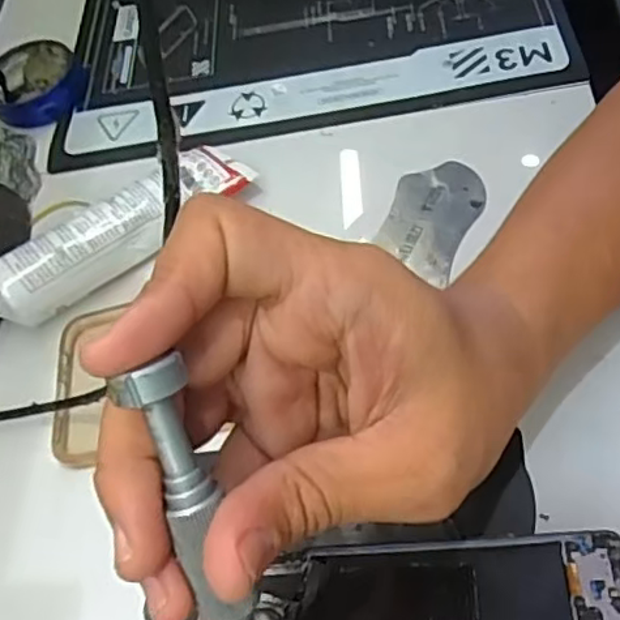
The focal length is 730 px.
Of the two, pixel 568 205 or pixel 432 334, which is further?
pixel 568 205

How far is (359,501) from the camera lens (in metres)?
0.200

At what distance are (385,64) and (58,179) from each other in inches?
8.47

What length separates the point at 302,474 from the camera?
0.658 feet

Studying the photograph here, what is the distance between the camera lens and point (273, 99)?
47.6 cm

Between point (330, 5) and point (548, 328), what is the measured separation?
13.89 inches

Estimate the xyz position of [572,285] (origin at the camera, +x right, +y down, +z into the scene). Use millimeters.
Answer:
(99, -9, 261)

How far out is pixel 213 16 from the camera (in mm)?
537

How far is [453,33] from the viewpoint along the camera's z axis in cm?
46.8

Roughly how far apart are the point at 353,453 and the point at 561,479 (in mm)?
145

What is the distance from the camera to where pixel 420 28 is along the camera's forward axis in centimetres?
48.0

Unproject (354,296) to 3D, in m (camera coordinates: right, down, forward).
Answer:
(0.013, -0.004, 0.197)

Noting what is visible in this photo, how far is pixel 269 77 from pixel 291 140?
0.197ft

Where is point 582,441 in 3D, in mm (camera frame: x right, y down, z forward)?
(123, 59, 313)

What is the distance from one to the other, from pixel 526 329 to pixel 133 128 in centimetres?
33.2

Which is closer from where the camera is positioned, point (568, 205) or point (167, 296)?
point (167, 296)

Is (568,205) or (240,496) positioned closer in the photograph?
(240,496)

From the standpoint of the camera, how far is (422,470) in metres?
0.201

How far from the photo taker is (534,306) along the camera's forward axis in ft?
0.820

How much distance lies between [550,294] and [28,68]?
1.382 ft

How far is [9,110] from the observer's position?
51.7cm
